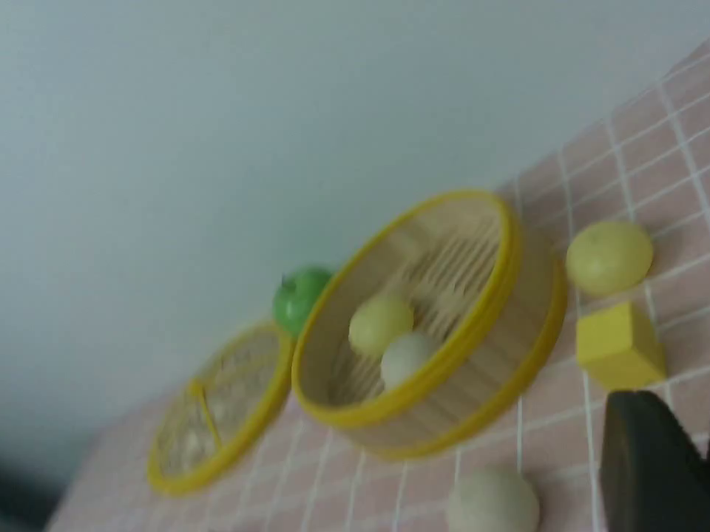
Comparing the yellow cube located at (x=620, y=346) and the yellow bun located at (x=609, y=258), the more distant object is the yellow bun.
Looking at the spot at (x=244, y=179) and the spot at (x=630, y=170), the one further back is the spot at (x=244, y=179).
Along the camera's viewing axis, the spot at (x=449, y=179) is 59.9 cm out.
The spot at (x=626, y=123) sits 52.2 cm from the camera.
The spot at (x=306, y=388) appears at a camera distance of 54.2 cm.
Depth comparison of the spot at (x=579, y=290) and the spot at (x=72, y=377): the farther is the spot at (x=72, y=377).
